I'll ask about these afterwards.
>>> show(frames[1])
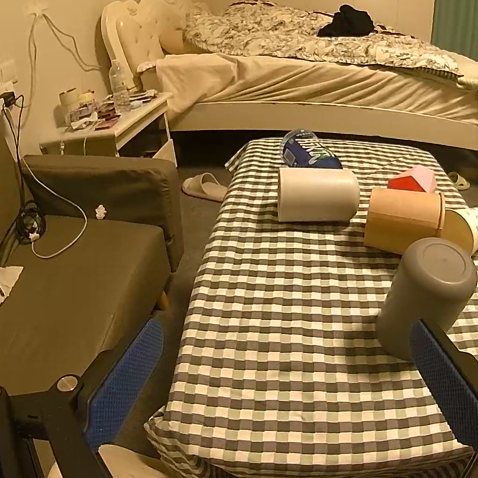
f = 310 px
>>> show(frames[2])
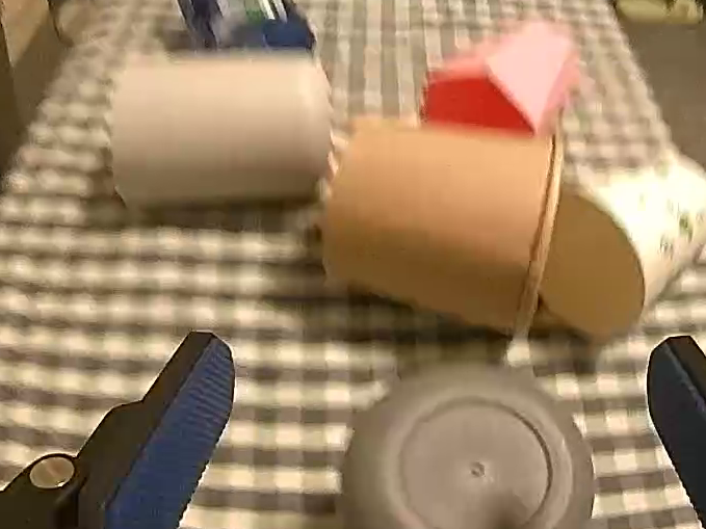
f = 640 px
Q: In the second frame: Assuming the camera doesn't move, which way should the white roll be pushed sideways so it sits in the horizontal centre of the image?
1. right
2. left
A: 1.
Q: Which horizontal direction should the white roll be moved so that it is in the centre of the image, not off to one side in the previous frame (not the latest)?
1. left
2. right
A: 1.
